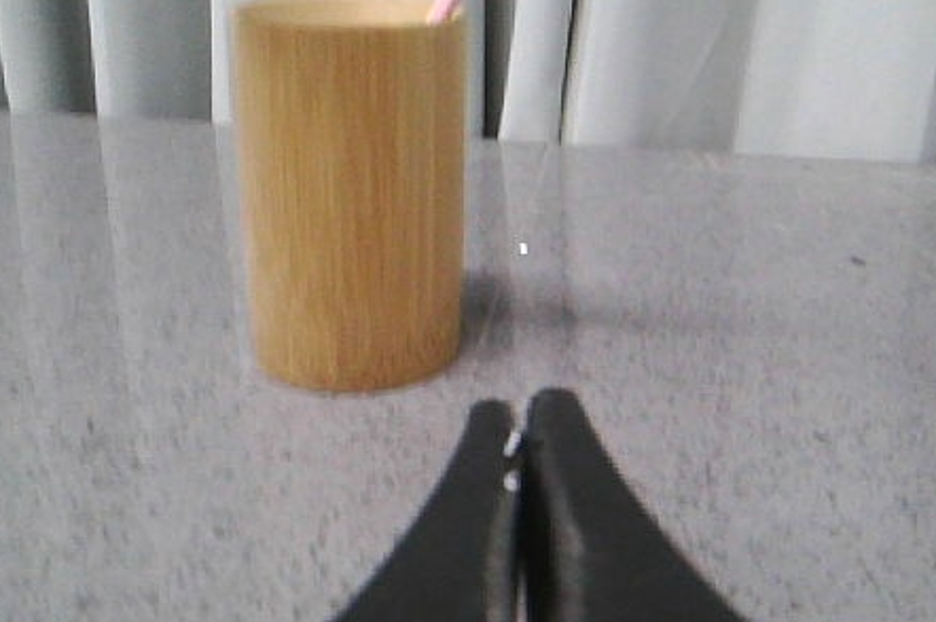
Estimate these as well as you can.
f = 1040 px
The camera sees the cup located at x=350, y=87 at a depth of 33.4 centimetres.
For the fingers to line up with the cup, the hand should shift 5.9 centimetres left.
